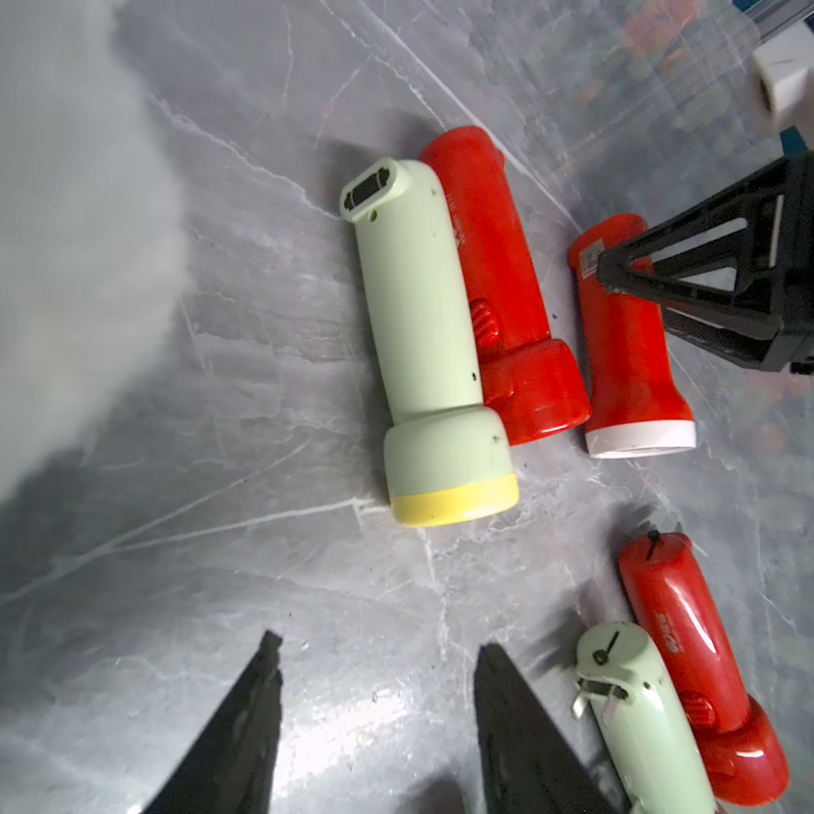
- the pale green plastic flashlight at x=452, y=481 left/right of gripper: Right
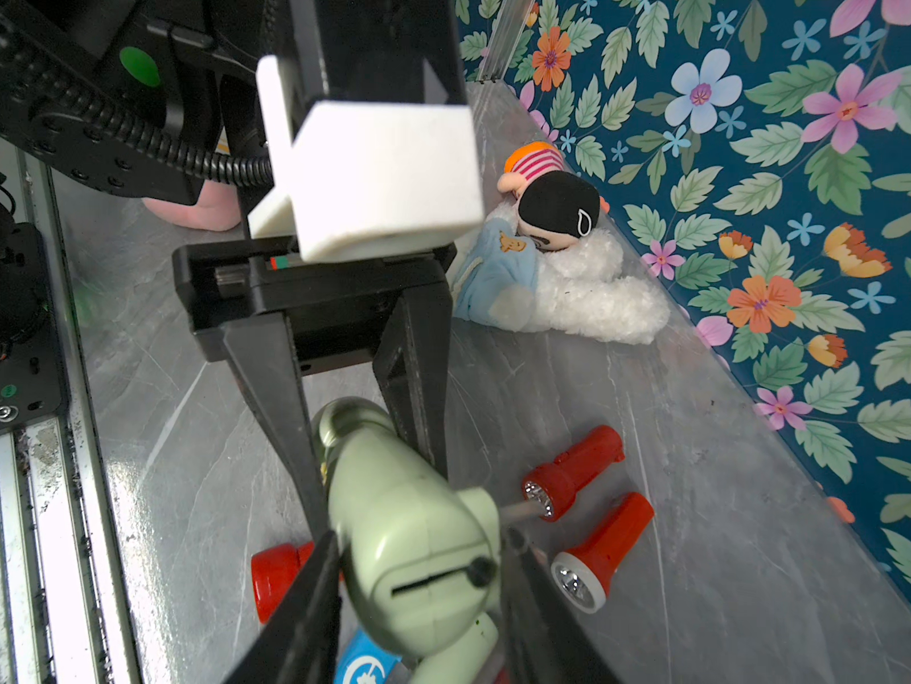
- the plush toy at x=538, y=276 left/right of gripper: Right
